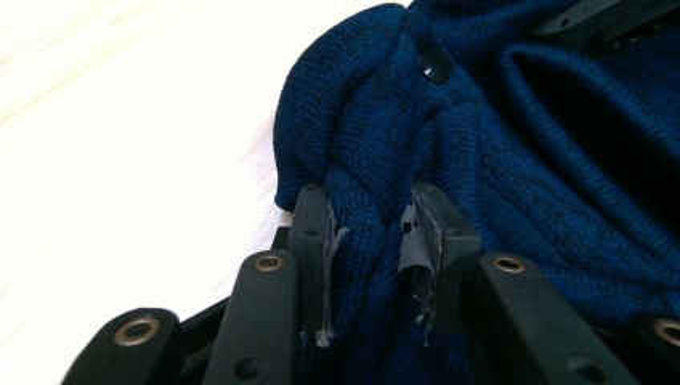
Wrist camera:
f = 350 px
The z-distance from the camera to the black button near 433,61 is 11.1 cm.
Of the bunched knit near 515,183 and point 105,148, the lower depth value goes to the bunched knit near 515,183.
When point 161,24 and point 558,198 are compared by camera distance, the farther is point 161,24.
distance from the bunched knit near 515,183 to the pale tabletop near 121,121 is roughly 14.1 cm
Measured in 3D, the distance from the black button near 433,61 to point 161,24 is 12.2 cm.
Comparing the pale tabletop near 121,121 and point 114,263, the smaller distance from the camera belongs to point 114,263.
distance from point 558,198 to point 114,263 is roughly 13.9 cm
